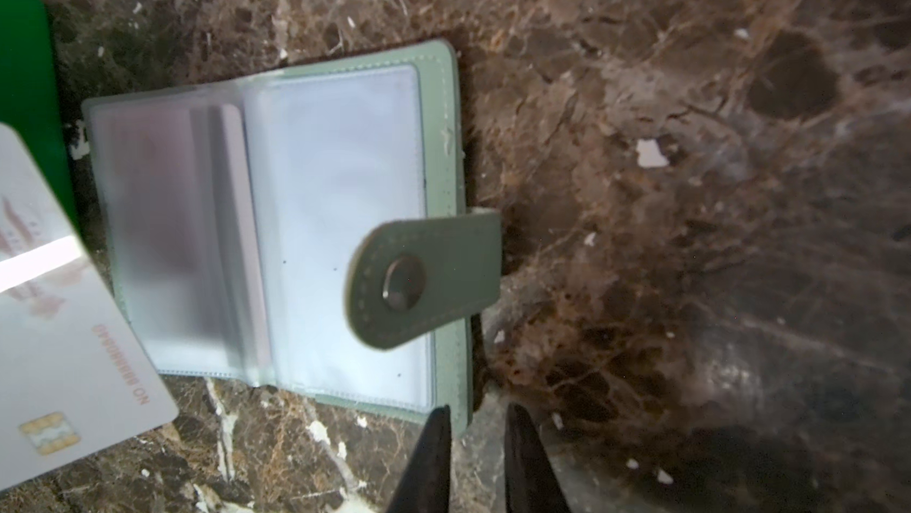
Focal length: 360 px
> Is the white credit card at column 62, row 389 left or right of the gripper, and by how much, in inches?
4.4 left
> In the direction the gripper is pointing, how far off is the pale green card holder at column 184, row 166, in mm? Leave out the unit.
60
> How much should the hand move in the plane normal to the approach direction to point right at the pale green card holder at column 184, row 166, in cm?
9.9 left; 4.6 up
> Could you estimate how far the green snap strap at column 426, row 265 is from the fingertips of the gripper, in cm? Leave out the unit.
4.9
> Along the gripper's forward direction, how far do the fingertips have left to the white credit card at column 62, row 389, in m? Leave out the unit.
0.009
